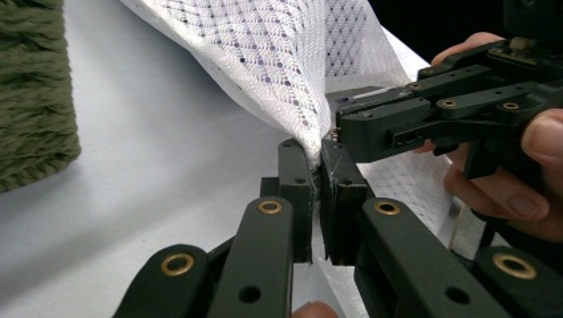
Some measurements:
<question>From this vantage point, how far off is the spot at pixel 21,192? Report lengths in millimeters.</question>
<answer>Roughly 102 millimeters from the viewpoint.</answer>
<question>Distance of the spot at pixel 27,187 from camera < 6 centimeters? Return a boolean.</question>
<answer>False</answer>
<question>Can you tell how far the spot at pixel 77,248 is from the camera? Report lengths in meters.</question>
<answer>Roughly 0.100 meters from the viewpoint.</answer>
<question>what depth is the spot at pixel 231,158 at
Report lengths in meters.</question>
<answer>Somewhere near 0.154 meters.</answer>
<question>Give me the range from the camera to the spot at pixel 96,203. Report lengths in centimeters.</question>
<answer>Somewhere near 11.1 centimeters.</answer>
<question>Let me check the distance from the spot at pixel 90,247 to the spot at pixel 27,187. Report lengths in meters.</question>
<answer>roughly 0.032 meters</answer>
